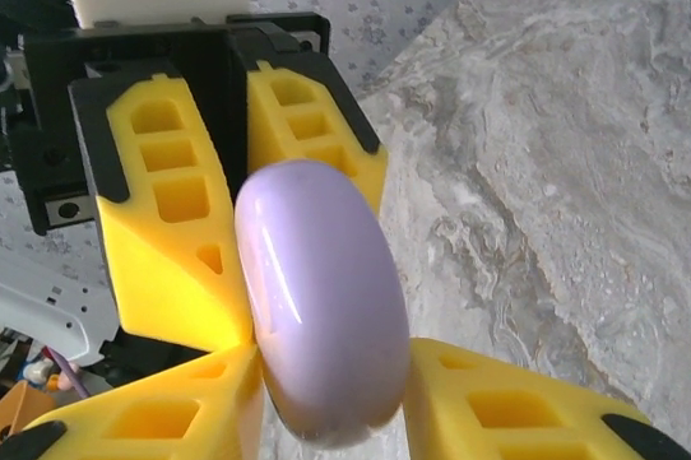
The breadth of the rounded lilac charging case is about 2.4cm.
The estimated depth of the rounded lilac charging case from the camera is 7.0cm.
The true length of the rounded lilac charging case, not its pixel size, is 4.7cm.
